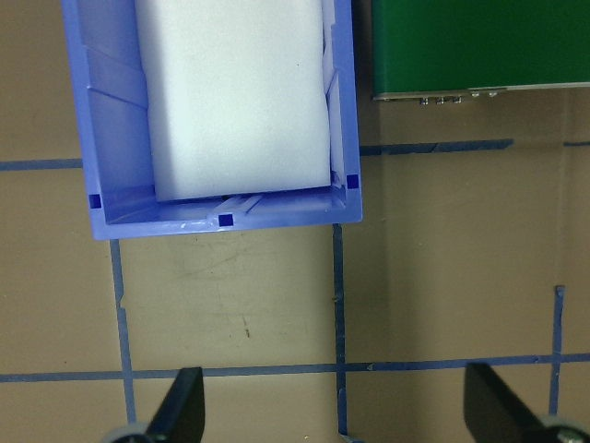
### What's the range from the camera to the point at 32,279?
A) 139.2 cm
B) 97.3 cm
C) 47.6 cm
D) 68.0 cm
C) 47.6 cm

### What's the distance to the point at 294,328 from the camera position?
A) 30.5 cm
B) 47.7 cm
B) 47.7 cm

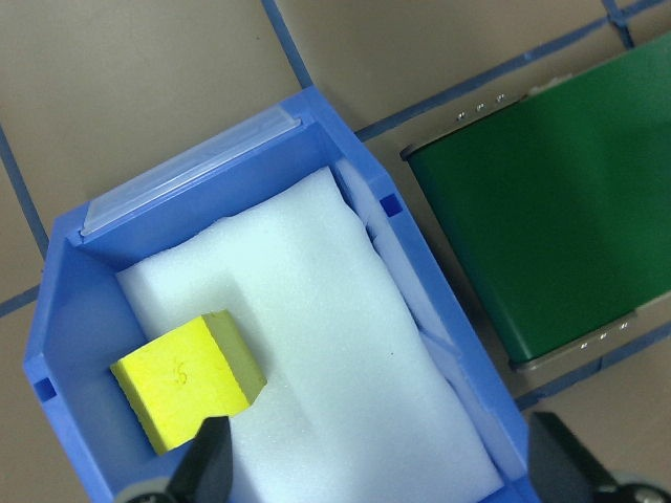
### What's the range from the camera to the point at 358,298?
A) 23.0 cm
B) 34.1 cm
B) 34.1 cm

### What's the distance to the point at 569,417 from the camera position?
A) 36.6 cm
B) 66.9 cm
A) 36.6 cm

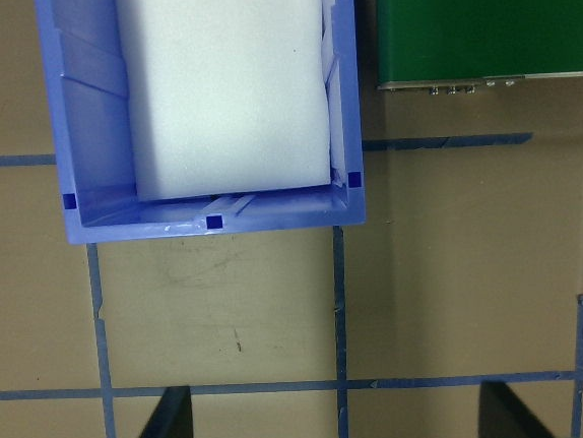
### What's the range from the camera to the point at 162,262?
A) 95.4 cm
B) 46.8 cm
B) 46.8 cm

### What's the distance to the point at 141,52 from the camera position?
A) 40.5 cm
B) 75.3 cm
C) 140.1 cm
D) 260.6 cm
A) 40.5 cm

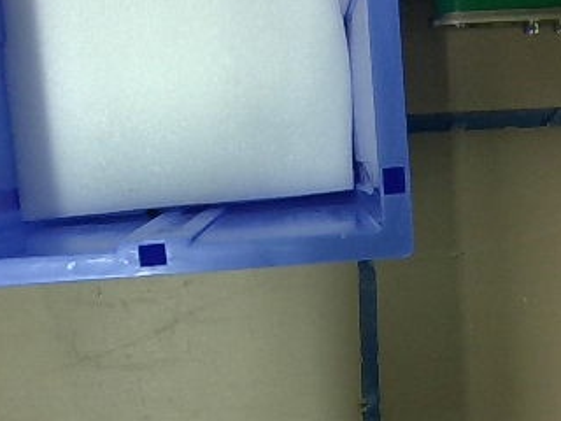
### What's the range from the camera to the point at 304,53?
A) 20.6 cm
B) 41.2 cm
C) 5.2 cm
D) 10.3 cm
B) 41.2 cm

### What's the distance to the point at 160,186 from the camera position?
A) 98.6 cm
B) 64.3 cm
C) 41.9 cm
C) 41.9 cm

